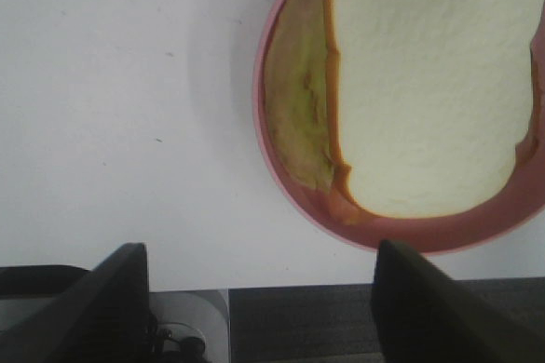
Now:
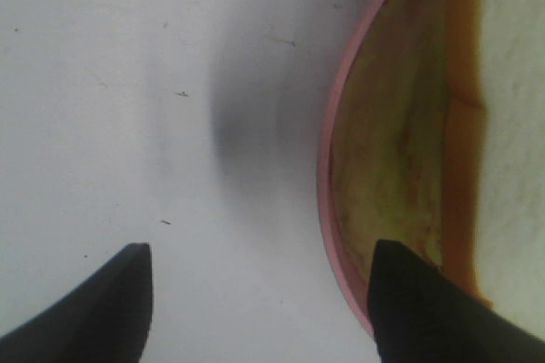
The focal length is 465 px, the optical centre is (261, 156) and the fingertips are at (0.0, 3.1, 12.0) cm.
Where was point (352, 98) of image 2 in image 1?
[275, 53]
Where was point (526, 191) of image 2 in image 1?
[365, 99]
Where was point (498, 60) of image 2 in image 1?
[344, 27]
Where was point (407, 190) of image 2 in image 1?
[312, 113]
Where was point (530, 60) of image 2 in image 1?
[361, 26]
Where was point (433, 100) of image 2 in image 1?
[321, 55]
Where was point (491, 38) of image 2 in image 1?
[340, 15]
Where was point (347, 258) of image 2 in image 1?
[276, 158]
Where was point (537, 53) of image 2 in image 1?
[365, 23]
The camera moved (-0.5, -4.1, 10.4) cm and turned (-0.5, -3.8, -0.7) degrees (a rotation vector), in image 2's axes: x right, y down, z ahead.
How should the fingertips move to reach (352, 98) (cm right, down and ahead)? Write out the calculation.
Same point in image 1: (275, 53)
Lens distortion: small
Corrected for the turn = (275, 53) rotated by (0.5, 3.8, 0.7) degrees = (307, 49)
Shift in y = 49 − 98 = -49 px
Pixels from centre = 49 − 156 = -107 px
Depth = (focal length × move down − pixels from centre × move ahead) ÷ shift = (465 × (-4.1) − (-107) × 10.4) ÷ (-49) = (-1906.5 − (-1112.8)) ÷ (-49) = -793.7 ÷ (-49) = 16.2 cm
Right of the camera = (x − centre x) × depth ÷ focal length = (352 − 261) × 16.2 ÷ 465 = 3.2 cm
Down from the camera = (y − centre y) × depth ÷ focal length = (98 − 156) × 16.2 ÷ 465 = -2.0 cm
From the fingertips = (right, down, depth) − fingertips = (3.2, -2.0, 16.2) − (0.0, 3.1, 12.0) = (3.2, -5.1, 4.2) cm
Between the fingers? no
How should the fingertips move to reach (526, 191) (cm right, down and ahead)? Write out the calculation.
Same point in image 1: (365, 99)
Lens distortion: small
Corrected for the turn = (365, 99) rotated by (0.5, 3.8, 0.7) degrees = (399, 95)
Shift in x = 399 − 526 = -127 px
Pixels from centre = 399 − 261 = 138 px
Depth = (focal length × move right − pixels from centre × move ahead) ÷ shift = (465 × (-0.5) − 138 × 10.4) ÷ (-127) = (-232.5 − 1435.2) ÷ (-127) = -1667.7 ÷ (-127) = 13.1 cm
Right of the camera = (x − centre x) × depth ÷ focal length = (526 − 261) × 13.1 ÷ 465 = 7.5 cm
Down from the camera = (y − centre y) × depth ÷ focal length = (191 − 156) × 13.1 ÷ 465 = 1.0 cm
From the fingertips = (right, down, depth) − fingertips = (7.5, 1.0, 13.1) − (0.0, 3.1, 12.0) = (7.5, -2.1, 1.1) cm
Between the fingers? no
